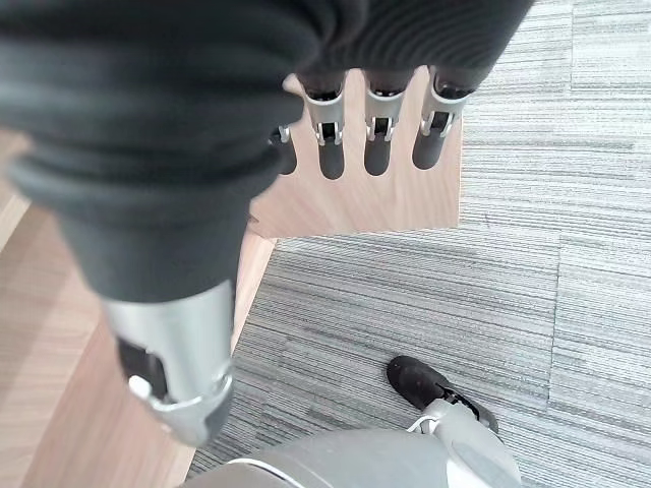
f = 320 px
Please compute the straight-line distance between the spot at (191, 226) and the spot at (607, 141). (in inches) 31.1
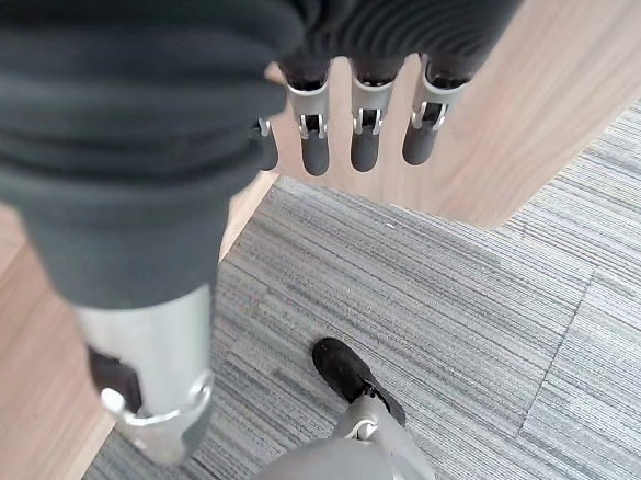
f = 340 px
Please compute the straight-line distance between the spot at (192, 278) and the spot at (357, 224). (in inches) 23.7
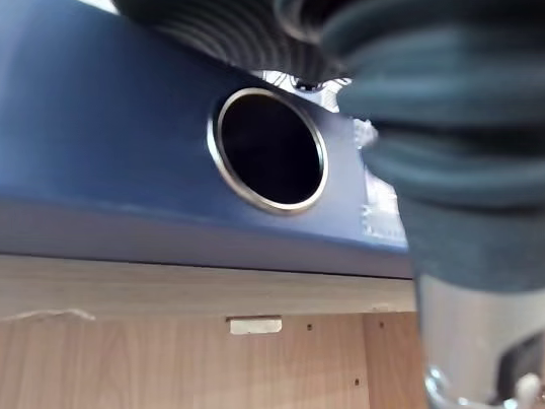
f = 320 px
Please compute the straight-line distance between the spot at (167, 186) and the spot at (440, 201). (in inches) 2.2
